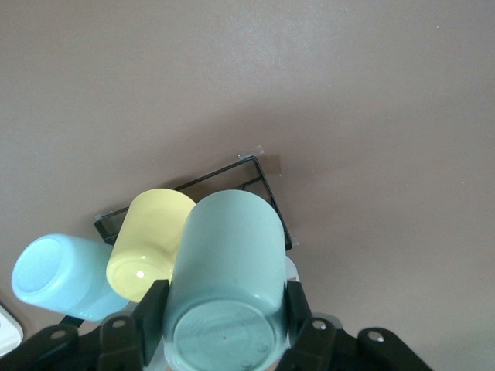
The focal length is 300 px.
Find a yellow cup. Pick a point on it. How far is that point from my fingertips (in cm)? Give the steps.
Where the fingertips would meet: pixel (229, 295), depth: about 16.4 cm
Yellow cup: pixel (143, 255), depth: about 22.4 cm
Forward = object depth - fingertip depth = 22.4 - 16.4 = 6.0 cm
Right of the fingertips: about -6.9 cm
Down from the fingertips: about -0.8 cm
Straight-line distance = sqrt(forward^2 + right^2 + down^2) = sqrt(6.0^2 + (-6.9)^2 + (-0.8)^2) = 9.2 cm
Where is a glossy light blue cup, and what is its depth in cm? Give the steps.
Pixel: (59, 276)
Edge pixels: (63, 313), (82, 238)
Size in pixels = sqrt((82 - 63)^2 + (313 - 238)^2) = 77 px
Real size: about 6.4 cm
Depth = focal length * real size / size in pixels = 300 * 6.4 / 77 = 24.9 cm
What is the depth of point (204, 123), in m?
0.350
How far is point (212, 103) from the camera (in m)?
0.343
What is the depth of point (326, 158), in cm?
36.1
